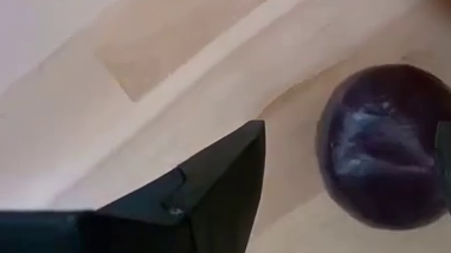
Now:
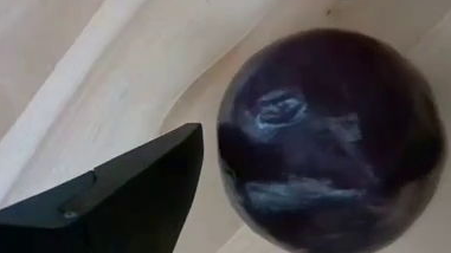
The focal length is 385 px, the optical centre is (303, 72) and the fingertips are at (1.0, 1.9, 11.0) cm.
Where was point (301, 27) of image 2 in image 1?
[386, 62]
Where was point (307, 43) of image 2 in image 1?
[395, 69]
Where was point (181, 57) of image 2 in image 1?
[290, 64]
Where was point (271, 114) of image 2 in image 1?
[373, 109]
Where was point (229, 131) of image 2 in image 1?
[336, 116]
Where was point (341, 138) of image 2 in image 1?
[411, 133]
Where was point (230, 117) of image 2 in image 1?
[340, 107]
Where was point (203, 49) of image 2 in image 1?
[306, 63]
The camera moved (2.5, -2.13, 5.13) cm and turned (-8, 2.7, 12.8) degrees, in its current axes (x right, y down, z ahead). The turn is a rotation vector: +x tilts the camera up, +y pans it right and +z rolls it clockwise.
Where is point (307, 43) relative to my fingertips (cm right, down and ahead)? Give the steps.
Match in image 1: (395, 69)
Lens distortion: small
Without the rotation = (395, 69) rotated by (8, -2.7, -12.8) degrees = (368, -3)
Parallax in x = 368 − 307 = 61 px
Pixels from centre = 368 − 303 = 65 px
Depth = (focal length × move right − pixels from centre × move ahead) ÷ parallax = (385 × 2.5 − 65 × 5.13) ÷ 61 = (962.5 − 333.45) ÷ 61 = 629.05 ÷ 61 = 10.3 cm
Right of the camera = (x − centre x) × depth ÷ focal length = (307 − 303) × 10.3 ÷ 385 = 0.1 cm
Down from the camera = (y − centre y) × depth ÷ focal length = (43 − 72) × 10.3 ÷ 385 = -0.8 cm
From the fingertips = (right, down, depth) − fingertips = (0.1, -0.8, 10.3) − (1.0, 1.9, 11.0) = (-0.9, -2.7, -0.7) cm
If I closed now, would that point be between the fingertips? no
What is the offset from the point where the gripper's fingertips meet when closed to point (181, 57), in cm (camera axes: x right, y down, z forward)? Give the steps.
Match in image 1: (290, 64)
Lens distortion: small
Without the rotation = (290, 64) rotated by (8, -2.7, -12.8) degrees = (264, 15)
Parallax in x = 264 − 181 = 83 px
Pixels from centre = 264 − 303 = -39 px
Depth = (focal length × move right − pixels from centre × move ahead) ÷ parallax = (385 × 2.5 − (-39) × 5.13) ÷ 83 = (962.5 − (-200.07)) ÷ 83 = 1162.57 ÷ 83 = 14.0 cm
Right of the camera = (x − centre x) × depth ÷ focal length = (181 − 303) × 14.0 ÷ 385 = -4.4 cm
Down from the camera = (y − centre y) × depth ÷ focal length = (57 − 72) × 14.0 ÷ 385 = -0.5 cm
From the fingertips = (right, down, depth) − fingertips = (-4.4, -0.5, 14.0) − (1.0, 1.9, 11.0) = (-5.4, -2.4, 3.0) cm
If I closed now, would that point be between the fingertips? no
